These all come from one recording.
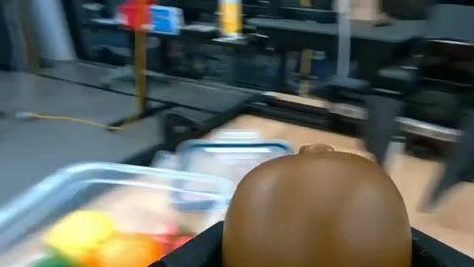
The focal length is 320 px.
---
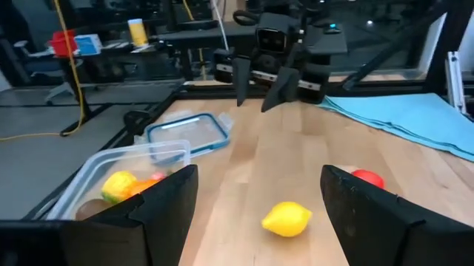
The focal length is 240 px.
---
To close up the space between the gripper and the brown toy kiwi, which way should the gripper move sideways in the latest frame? left
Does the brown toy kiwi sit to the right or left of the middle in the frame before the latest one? right
